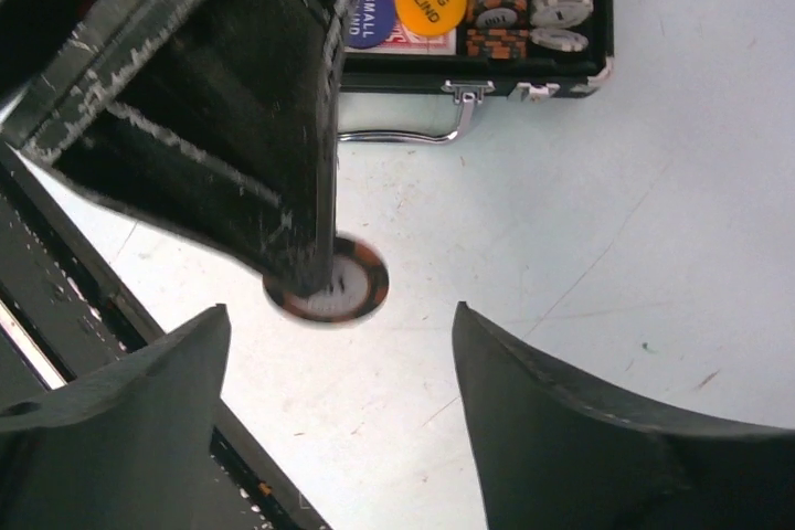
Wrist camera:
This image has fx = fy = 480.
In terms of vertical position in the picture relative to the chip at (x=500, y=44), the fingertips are further down.
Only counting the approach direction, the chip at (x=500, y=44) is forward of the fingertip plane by 22.4 cm.
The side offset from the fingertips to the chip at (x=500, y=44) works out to 10.4 cm to the right.
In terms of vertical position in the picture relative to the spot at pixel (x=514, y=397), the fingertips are further up.
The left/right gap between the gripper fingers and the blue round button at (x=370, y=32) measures 2.0 cm to the right.
